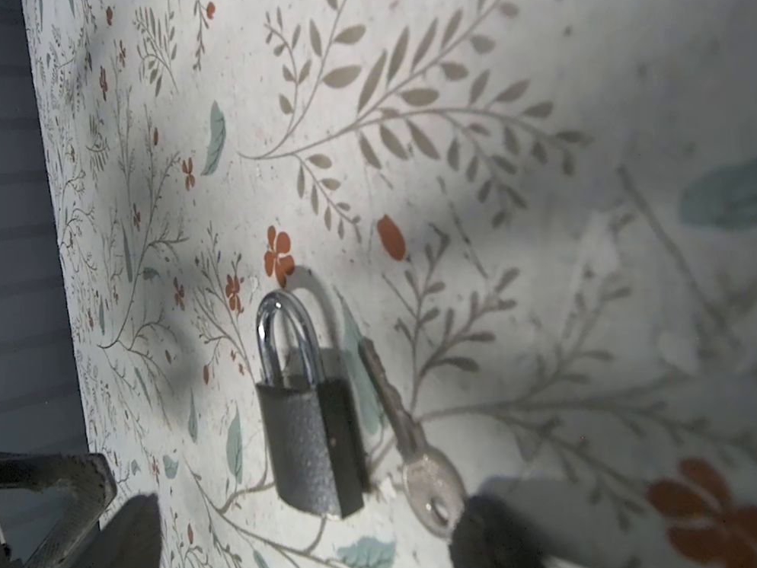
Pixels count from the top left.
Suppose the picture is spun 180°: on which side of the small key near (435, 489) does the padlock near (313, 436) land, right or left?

Right

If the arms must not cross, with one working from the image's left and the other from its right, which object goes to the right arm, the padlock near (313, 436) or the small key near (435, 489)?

The small key

